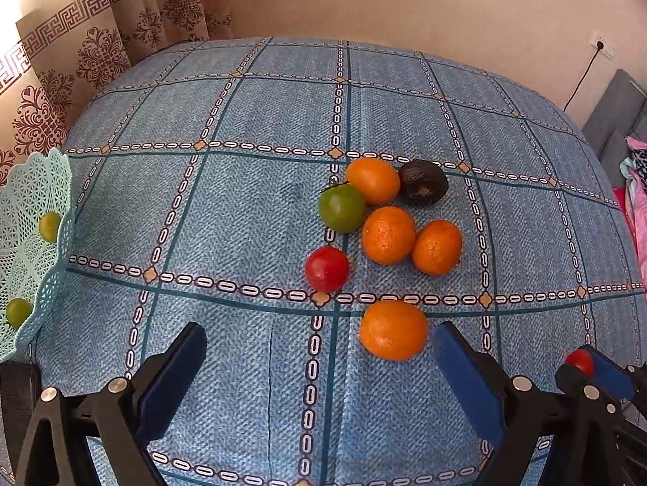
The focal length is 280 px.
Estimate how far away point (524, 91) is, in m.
0.343
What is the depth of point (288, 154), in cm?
24.2
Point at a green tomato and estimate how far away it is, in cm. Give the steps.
Pixel: (342, 207)
Edge pixels: (337, 186), (348, 232)
Span in pixels = sqrt((348 - 337)^2 + (232 - 186)^2) = 47 px
Actual span ≈ 3.3 cm
Depth = focal length * actual span / span in pixels = 280 * 3.3 / 47 = 19.7 cm
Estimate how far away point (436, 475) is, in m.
0.129
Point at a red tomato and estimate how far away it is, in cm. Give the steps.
Pixel: (326, 267)
Edge pixels: (307, 259), (347, 280)
Span in pixels = sqrt((347 - 307)^2 + (280 - 259)^2) = 45 px
Actual span ≈ 2.8 cm
Depth = focal length * actual span / span in pixels = 280 * 2.8 / 45 = 17.4 cm
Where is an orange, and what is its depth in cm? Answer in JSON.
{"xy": [393, 331], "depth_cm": 15.1}
